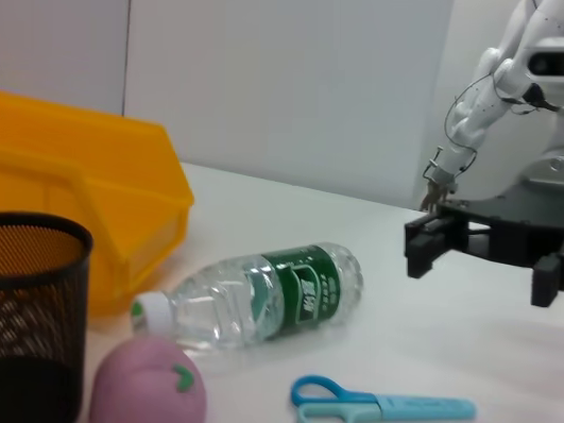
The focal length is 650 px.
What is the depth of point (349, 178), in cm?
83.9
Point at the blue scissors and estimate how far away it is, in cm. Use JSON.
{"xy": [352, 406], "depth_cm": 40.5}
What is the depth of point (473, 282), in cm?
63.1
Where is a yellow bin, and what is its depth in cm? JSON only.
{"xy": [102, 170], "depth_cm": 56.7}
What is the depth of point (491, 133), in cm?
235.1
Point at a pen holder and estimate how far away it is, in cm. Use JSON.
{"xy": [19, 264], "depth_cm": 38.4}
